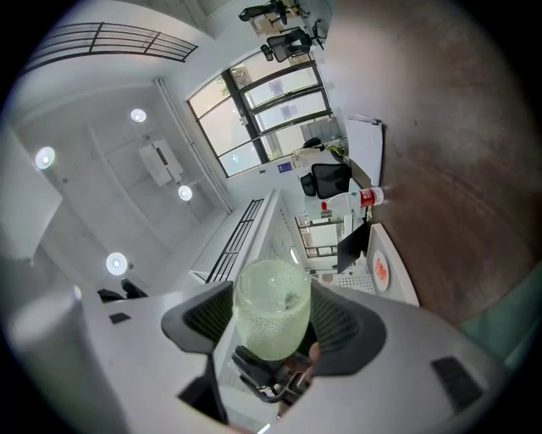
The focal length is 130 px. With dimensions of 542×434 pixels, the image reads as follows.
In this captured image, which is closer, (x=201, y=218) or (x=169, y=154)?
(x=169, y=154)

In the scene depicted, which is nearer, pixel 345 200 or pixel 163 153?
pixel 345 200

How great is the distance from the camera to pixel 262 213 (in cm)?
355.8

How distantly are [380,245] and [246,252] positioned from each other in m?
2.540

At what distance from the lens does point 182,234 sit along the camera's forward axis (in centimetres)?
421.3

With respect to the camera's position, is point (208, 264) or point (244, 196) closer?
point (208, 264)

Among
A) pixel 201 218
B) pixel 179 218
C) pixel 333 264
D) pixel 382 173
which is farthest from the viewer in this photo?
pixel 333 264

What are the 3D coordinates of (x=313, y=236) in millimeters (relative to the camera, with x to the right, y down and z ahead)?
(1851, 736, 5542)

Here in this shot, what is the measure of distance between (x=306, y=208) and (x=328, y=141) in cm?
224.0

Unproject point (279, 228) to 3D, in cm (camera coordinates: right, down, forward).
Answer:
(22.9, 30.7, 442.8)

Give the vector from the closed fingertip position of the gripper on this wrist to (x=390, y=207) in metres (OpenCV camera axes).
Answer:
(0.379, -0.092, 0.208)

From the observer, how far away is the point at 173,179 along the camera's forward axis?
3.798 metres

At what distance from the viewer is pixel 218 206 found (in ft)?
17.717

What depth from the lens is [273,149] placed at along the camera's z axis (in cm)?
389.0

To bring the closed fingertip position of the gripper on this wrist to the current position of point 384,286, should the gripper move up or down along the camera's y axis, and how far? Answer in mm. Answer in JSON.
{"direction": "down", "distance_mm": 184}

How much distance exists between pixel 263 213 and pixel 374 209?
3202 mm

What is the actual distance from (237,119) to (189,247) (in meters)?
4.719

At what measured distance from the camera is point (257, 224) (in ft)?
10.598

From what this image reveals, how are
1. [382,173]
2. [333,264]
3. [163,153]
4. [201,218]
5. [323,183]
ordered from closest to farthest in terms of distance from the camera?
[382,173], [323,183], [163,153], [201,218], [333,264]

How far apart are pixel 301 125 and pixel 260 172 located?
198.2 cm

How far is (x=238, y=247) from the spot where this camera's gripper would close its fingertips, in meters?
3.409

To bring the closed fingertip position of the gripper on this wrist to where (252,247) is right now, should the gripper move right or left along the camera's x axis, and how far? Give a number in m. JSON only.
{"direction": "left", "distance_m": 0.430}

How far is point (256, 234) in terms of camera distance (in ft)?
10.065

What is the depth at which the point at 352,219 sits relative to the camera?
13.902ft

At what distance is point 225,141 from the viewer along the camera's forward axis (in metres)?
4.016

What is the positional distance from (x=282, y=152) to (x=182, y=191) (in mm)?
3492

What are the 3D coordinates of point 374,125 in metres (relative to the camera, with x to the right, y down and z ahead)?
(0.287, -0.264, 0.252)
